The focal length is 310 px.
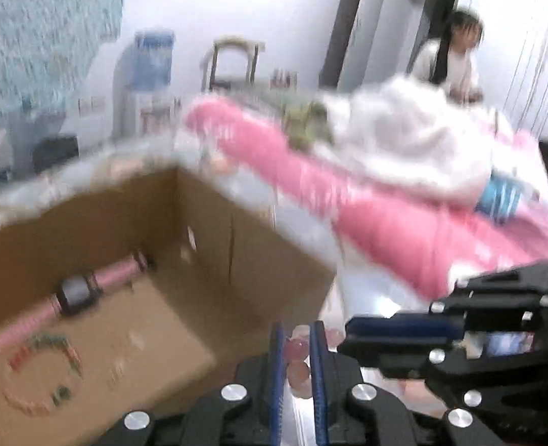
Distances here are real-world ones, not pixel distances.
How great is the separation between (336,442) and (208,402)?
3.5 cm

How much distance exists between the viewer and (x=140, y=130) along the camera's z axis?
166.9 cm

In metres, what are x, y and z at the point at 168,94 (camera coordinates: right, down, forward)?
(-0.626, -0.772, 1.668)

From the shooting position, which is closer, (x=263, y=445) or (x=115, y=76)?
(x=263, y=445)

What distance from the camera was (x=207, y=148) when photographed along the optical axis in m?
0.594

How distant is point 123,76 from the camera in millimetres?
1597

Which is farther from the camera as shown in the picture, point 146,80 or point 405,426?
point 146,80

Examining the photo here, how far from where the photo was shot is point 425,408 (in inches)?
8.85

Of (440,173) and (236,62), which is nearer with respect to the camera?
(440,173)

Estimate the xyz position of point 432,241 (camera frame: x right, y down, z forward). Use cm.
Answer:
(22.6, 2.2, 40.2)

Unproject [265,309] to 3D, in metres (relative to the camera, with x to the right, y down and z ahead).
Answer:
(-0.009, 0.082, 0.289)

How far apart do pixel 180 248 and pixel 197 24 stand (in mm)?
1905

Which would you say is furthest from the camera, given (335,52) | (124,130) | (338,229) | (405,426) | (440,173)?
(335,52)

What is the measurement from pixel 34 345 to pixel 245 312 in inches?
8.82

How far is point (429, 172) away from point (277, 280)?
43.4cm

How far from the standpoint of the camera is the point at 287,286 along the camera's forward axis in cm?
25.4

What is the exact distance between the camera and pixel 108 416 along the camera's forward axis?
0.185 metres

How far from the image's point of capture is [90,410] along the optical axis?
18.5 centimetres

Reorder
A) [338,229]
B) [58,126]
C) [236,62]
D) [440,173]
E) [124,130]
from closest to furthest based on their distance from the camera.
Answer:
[338,229] → [440,173] → [58,126] → [124,130] → [236,62]

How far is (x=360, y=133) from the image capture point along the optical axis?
0.563 metres

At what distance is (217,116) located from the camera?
0.726 m

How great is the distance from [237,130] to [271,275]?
48.0cm

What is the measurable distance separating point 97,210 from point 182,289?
0.397 ft
